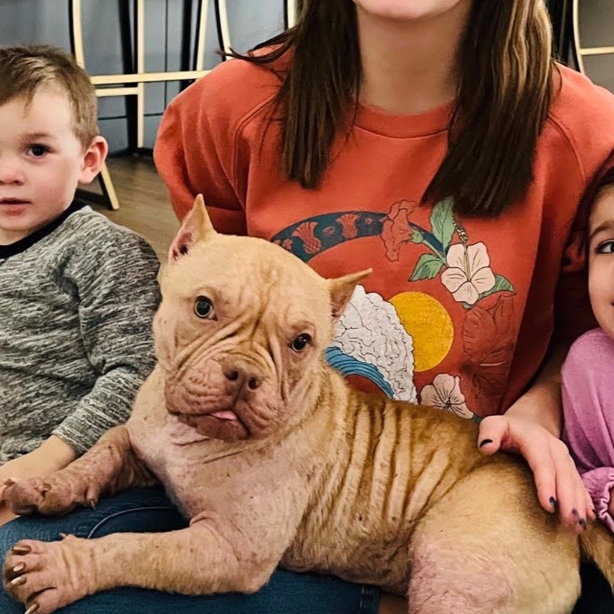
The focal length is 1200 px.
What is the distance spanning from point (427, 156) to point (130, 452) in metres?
0.47

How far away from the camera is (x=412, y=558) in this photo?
119 centimetres

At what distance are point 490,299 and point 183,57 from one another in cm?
311

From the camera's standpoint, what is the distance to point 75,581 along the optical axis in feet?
3.71

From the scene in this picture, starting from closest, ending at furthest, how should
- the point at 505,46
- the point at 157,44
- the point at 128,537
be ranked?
the point at 128,537
the point at 505,46
the point at 157,44

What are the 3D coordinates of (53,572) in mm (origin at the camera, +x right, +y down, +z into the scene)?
(-233, 244, 1126)

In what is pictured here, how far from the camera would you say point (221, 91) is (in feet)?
4.79

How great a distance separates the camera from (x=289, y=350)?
110 cm

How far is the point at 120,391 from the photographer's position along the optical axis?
54.5 inches

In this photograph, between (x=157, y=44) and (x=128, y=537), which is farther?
(x=157, y=44)

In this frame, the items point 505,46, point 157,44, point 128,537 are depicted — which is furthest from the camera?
point 157,44

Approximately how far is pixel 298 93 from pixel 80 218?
32cm

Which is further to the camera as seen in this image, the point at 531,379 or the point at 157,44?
the point at 157,44

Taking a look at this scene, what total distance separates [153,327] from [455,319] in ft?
1.17

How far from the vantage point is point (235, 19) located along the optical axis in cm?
442

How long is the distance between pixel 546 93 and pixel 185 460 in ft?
1.93

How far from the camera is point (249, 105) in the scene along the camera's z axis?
4.74 ft

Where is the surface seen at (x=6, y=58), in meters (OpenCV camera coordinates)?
(-0.37, -0.30, 1.48)

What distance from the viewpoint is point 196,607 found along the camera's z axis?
1179 millimetres

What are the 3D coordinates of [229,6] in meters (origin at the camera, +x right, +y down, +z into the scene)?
(-0.28, -1.10, 4.39)

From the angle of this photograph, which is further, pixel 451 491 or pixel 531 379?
pixel 531 379

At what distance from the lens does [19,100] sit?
56.7 inches

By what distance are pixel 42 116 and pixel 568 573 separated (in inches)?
31.6
